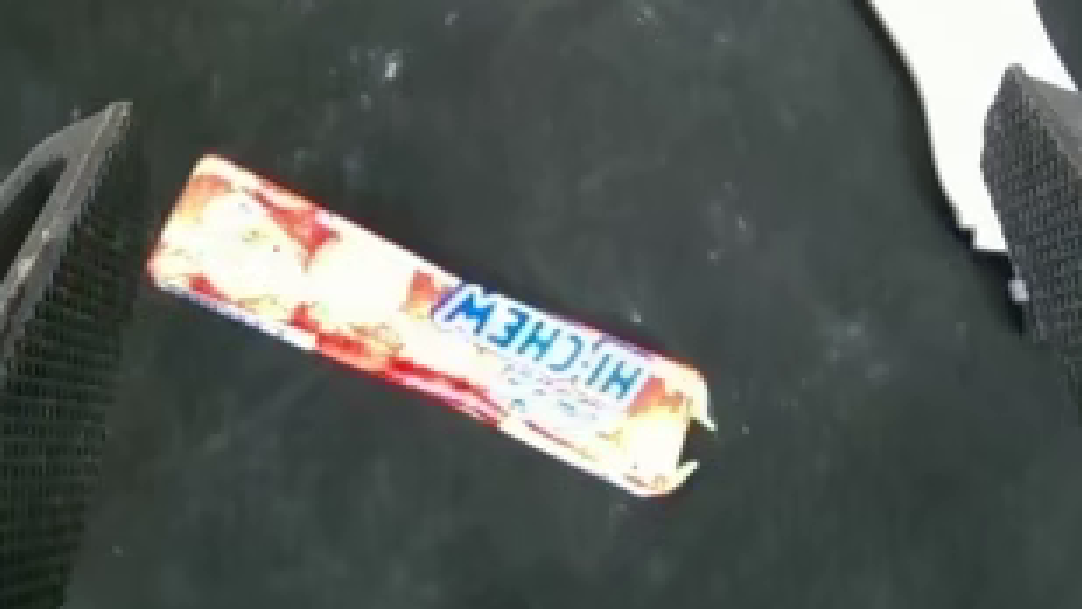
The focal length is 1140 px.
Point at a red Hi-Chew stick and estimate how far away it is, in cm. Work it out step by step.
Position in the image: (425, 327)
Opposite edges: (172, 214), (687, 444)
Apparent span = sqrt((687 - 172)^2 + (444 - 214)^2) = 564 px
Actual span: about 12.5 cm
Distance = focal length * actual span / apparent span = 1140 * 12.5 / 564 = 25.3 cm
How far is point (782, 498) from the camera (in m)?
0.273
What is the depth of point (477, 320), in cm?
24.9
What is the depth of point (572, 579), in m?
0.255
